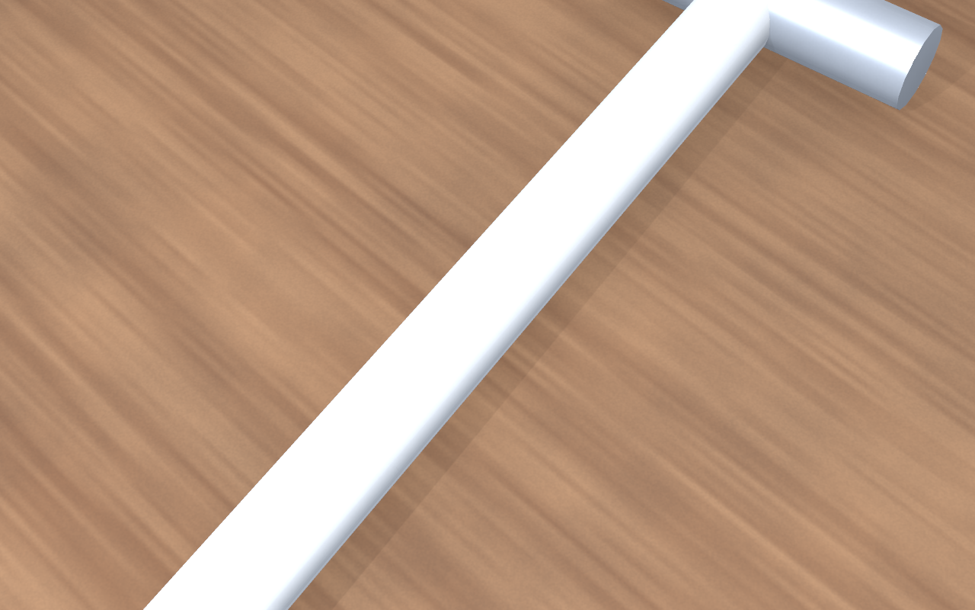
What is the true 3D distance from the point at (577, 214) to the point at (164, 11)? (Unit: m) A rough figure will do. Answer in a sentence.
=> My estimate is 0.16m.
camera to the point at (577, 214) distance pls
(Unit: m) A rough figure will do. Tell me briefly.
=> Roughly 0.41m.
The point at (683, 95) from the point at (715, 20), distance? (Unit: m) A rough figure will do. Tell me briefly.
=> About 0.03m, straight-line.
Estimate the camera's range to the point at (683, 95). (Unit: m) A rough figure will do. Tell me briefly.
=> Close to 0.43m.
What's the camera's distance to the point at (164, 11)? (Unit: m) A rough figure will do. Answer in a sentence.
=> It's 0.49m away.
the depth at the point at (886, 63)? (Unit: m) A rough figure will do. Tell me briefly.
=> 0.44m or so.
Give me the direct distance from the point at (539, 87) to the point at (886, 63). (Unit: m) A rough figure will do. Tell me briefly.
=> Somewhere around 0.10m.
